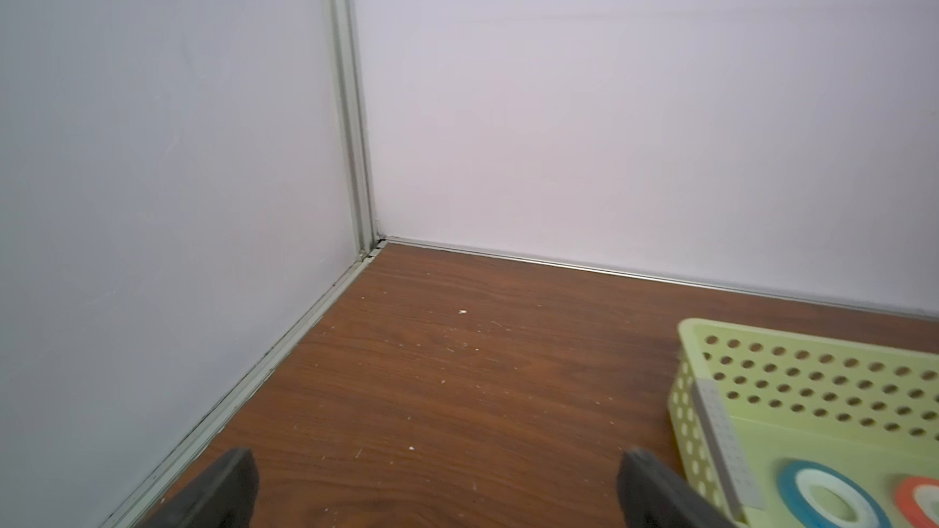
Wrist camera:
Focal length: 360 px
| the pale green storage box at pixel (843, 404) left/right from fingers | Right by 31.9 cm |
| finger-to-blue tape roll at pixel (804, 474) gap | 33.0 cm |
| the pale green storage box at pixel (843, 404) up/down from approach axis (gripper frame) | Down by 14.1 cm |
